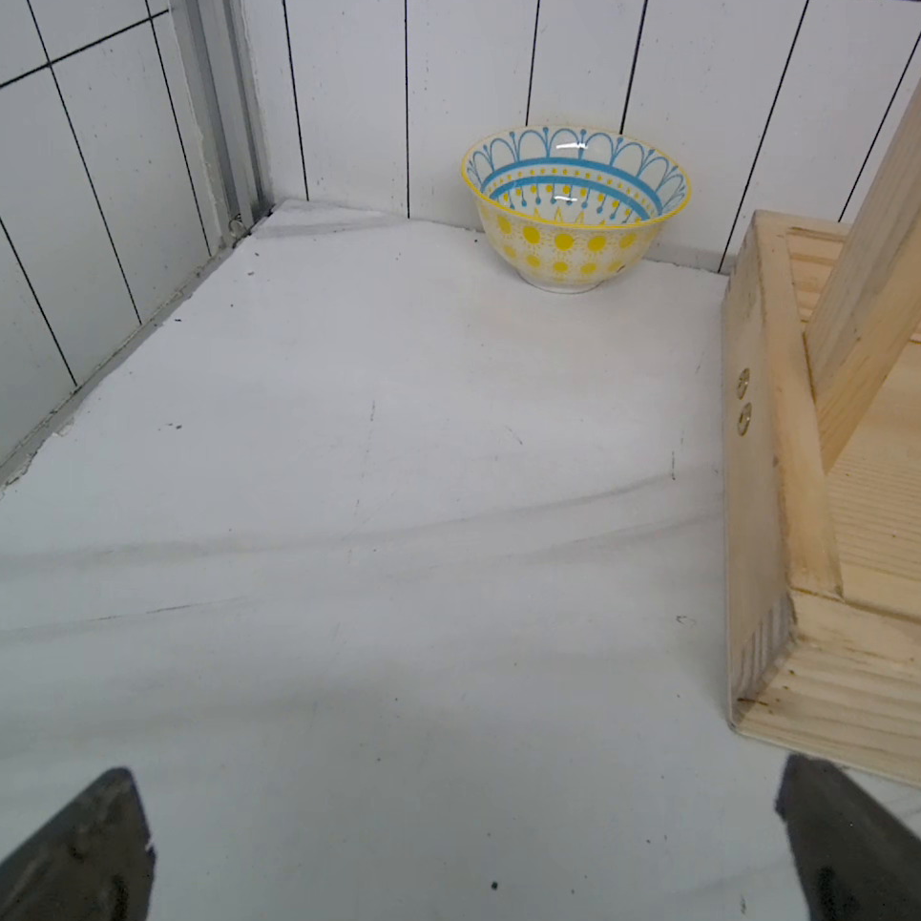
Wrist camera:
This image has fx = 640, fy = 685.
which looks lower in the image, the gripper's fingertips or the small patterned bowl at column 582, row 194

The gripper's fingertips.

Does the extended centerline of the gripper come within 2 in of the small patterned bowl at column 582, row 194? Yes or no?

No.

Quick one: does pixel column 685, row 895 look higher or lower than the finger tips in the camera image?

Lower.

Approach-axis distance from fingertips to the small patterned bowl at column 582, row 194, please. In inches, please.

12.9

